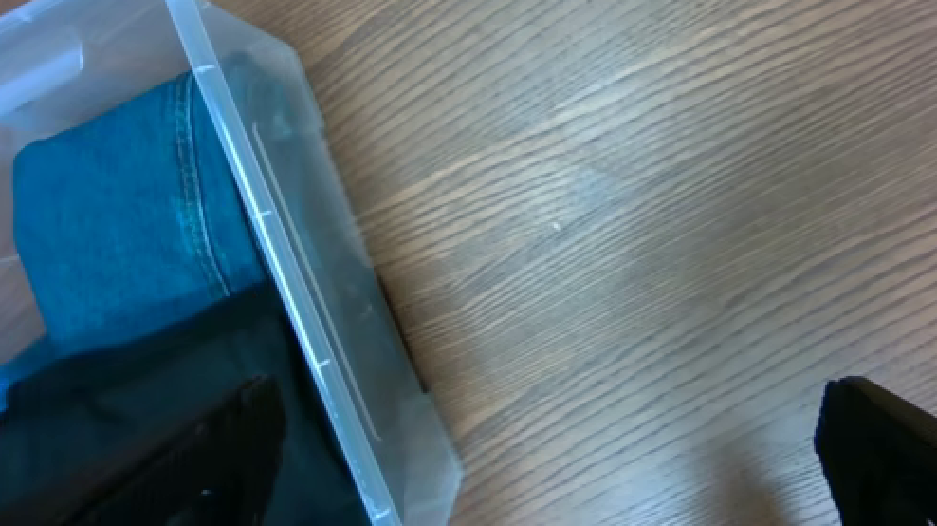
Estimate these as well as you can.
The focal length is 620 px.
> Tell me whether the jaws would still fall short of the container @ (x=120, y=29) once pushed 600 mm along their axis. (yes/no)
no
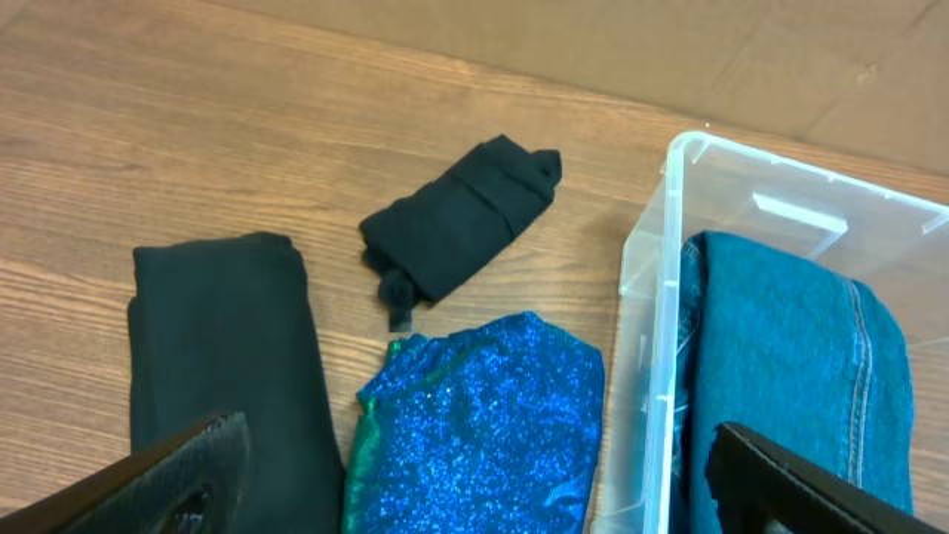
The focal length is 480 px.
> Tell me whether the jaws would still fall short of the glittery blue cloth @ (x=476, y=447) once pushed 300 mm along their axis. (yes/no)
no
